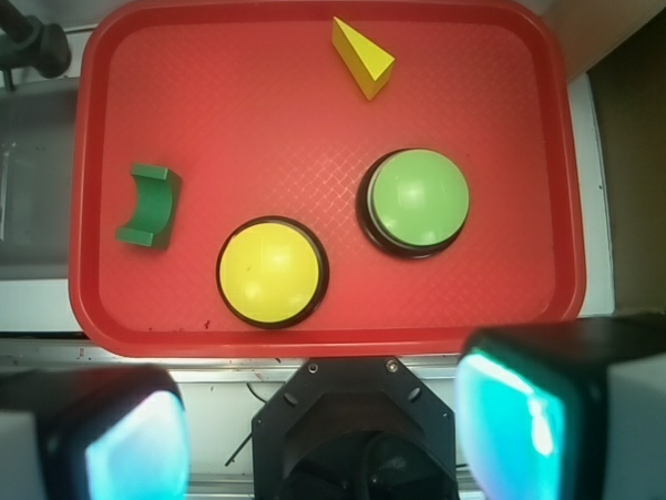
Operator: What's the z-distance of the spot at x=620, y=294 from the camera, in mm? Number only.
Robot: 326
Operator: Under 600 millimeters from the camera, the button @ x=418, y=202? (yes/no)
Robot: Yes
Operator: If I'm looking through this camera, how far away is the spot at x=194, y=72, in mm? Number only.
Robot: 315
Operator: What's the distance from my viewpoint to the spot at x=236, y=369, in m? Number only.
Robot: 0.300
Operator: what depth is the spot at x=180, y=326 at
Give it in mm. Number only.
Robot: 295
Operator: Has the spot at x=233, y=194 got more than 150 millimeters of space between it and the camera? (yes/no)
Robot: Yes
